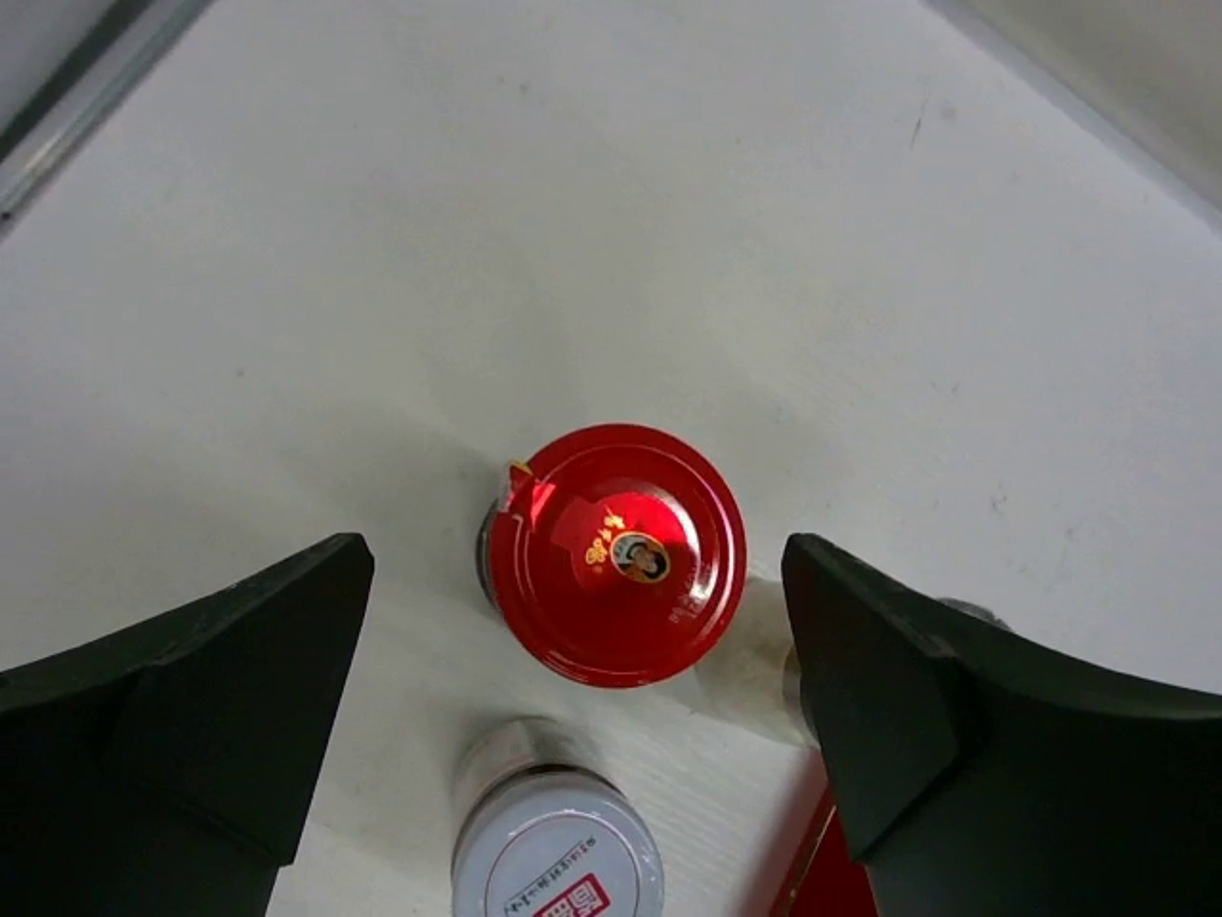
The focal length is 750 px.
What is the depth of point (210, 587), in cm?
28.9
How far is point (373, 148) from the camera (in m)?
0.32
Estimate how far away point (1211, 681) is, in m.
0.37
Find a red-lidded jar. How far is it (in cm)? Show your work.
Location: (613, 539)
Edges: (553, 444), (679, 669)
Apparent span = sqrt((679 - 553)^2 + (669 - 444)^2) = 258 px
Actual span: about 6.5 cm
Depth = focal length * actual span / apparent span = 750 * 6.5 / 258 = 18.9 cm
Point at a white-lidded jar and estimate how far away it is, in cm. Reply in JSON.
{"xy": [554, 845], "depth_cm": 21.2}
